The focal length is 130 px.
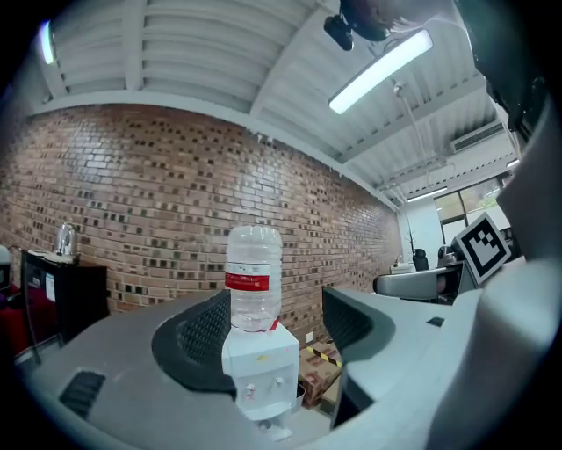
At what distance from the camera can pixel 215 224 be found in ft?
2.868

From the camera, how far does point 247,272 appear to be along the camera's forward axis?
1.507 feet

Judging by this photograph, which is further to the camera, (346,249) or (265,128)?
(346,249)

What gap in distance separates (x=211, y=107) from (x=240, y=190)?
3.323 feet

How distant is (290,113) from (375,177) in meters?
2.540

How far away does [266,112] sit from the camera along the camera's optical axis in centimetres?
139.8

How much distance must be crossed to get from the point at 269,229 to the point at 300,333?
1.124 meters

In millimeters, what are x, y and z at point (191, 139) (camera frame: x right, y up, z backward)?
(-719, 702, -878)

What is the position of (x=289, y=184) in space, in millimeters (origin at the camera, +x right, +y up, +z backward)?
(111, 401, -1312)

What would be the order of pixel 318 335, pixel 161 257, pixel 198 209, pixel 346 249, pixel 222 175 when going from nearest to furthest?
1. pixel 161 257
2. pixel 198 209
3. pixel 222 175
4. pixel 318 335
5. pixel 346 249

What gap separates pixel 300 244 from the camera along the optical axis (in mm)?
1224

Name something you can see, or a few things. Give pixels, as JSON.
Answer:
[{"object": "dispenser", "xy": [261, 369]}]

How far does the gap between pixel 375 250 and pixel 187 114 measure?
329.2 centimetres

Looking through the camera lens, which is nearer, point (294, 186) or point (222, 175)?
point (222, 175)

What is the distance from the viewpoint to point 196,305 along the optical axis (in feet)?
0.191

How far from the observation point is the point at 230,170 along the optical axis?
1011mm

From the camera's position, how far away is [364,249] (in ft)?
6.186

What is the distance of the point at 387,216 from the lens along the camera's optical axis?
3017 mm
